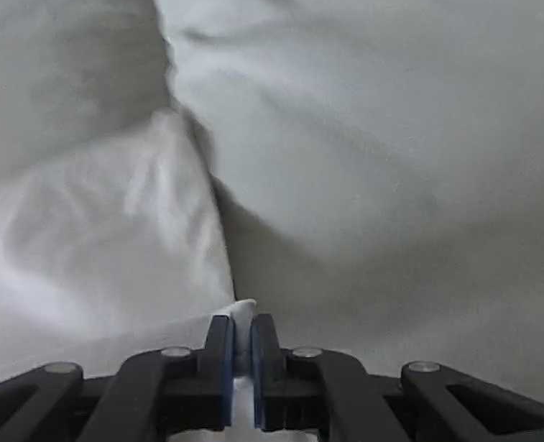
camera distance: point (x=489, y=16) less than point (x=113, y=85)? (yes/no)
Yes.
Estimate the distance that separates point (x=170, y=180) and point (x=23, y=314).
11 cm.
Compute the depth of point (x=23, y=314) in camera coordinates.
27 cm.
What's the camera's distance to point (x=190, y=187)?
27 cm.
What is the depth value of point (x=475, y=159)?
18 cm.
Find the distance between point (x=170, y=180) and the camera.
28 cm.
